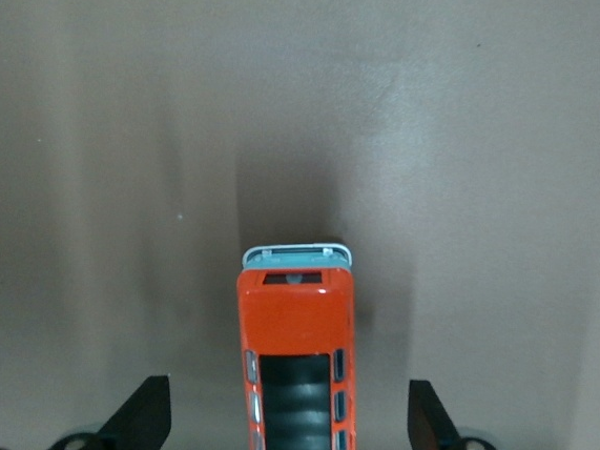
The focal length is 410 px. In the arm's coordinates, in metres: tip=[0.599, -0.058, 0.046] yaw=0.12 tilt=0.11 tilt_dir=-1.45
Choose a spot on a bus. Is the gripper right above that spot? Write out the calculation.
Bus: pixel (294, 367)
Going straight down, the gripper lands at: (293, 389)
Offset right in the image ≈ 0.001 m
Offset up in the image ≈ 0.012 m
Image right, in the arm's axes = (cos(yaw), sin(yaw)) = (cos(0.12), sin(0.12)) = (0.993, 0.120)
Image up, in the arm's axes = (-sin(yaw), cos(yaw)) = (-0.120, 0.993)
Move = offset right × image right + offset up × image up = 0.001 × (0.993, 0.120) + 0.012 × (-0.120, 0.993) = (0.000, 0.012) m
Goal = tip + move = (0.599, -0.058) + (0.000, 0.012) = (0.599, -0.046) m
Distance to move = √(0.000² + 0.012²) = 0.012 m
Lined up (within 0.02 m)? 0.012 < 0.02, so yes
